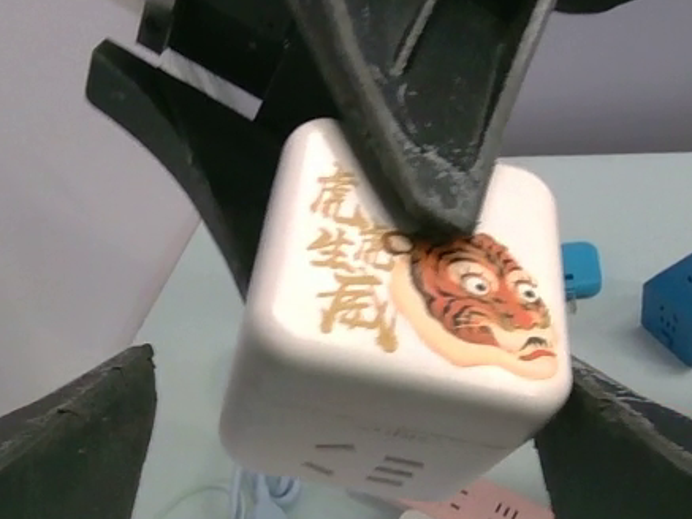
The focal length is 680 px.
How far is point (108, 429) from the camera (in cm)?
11.9
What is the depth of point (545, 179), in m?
0.74
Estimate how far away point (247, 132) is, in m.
0.20
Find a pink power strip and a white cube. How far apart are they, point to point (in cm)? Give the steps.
Pink power strip: at (488, 511), depth ≈ 49.3 cm
White cube: at (399, 375), depth ≈ 10.8 cm
Offset in the image plane ≈ 18.2 cm
Depth offset = 49.3 − 10.8 = 38.5 cm
Distance = √(offset in the image plane² + depth offset²) = √(18.2² + 38.5²) = 42.6 cm
